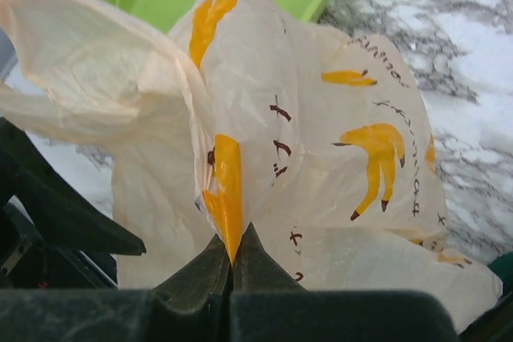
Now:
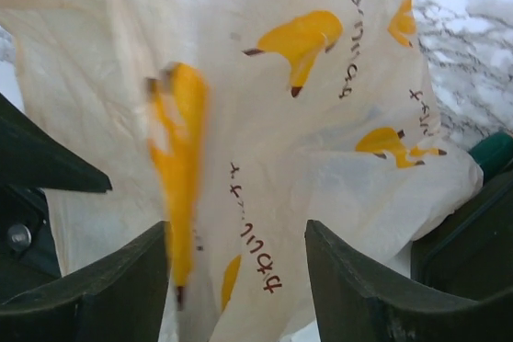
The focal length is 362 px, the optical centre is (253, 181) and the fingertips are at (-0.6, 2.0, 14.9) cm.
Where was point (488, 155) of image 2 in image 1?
[505, 271]
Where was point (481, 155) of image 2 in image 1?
[499, 270]
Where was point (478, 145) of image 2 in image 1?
[495, 261]
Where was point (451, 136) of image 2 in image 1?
[470, 250]
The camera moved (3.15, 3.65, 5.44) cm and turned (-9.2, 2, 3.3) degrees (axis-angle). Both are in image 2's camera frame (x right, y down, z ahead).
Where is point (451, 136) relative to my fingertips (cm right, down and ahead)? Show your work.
In image 1: (470, 250)
Lens distortion: small
Without the rotation = (470, 250) rotated by (9.2, -2, -3.3) degrees = (452, 179)
Parallax in y = 179 − 136 = 43 px
Pixels from centre = 179 − 181 = -2 px
Depth = (focal length × move down − pixels from centre × move ahead) / parallax = (362 × 3.65 − (-2) × 5.44) / 43 = (1321.3 − (-10.88)) / 43 = 1332.18 / 43 = 31.0 cm
Right of the camera ≈ 17.2 cm
Down from the camera ≈ -3.9 cm
From the fingertips = (right, down, depth) − fingertips = (17.2, -3.9, 31.0) − (-0.6, 2.0, 14.9) = (17.8, -5.9, 16.1) cm
Would closing now pinch that exact spot? no
